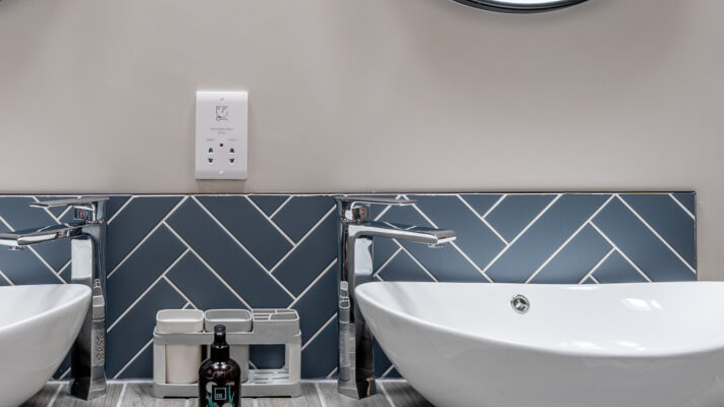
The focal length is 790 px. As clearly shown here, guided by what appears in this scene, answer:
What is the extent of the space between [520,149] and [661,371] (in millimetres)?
486

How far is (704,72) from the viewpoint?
54.9 inches

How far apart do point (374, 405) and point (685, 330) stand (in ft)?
1.56

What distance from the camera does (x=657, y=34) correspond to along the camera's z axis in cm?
137

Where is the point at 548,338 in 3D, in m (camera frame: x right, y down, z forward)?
(0.27, 0.20, 1.29)

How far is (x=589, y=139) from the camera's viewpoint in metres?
1.36

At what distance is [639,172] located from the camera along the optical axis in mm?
1383

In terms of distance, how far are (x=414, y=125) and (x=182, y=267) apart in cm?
43

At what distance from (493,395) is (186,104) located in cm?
62

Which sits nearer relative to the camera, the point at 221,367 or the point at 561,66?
the point at 221,367

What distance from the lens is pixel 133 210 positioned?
1209mm

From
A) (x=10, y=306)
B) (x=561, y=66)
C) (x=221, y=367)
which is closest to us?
(x=221, y=367)

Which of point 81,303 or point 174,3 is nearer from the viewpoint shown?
point 81,303

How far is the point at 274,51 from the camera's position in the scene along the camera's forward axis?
1241mm

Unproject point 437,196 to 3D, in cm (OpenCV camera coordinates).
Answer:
(11, -1, 130)

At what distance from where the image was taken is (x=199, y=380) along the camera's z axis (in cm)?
100

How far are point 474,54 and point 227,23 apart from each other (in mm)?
397

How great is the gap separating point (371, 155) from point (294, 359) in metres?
0.34

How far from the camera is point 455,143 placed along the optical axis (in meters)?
1.31

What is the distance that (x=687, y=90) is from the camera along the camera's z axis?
1390mm

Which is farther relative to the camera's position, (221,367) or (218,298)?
(218,298)

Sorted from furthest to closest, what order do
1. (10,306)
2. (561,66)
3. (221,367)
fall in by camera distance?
(561,66) → (10,306) → (221,367)

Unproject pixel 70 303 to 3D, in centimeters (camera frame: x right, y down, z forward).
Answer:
(-36, 13, 96)
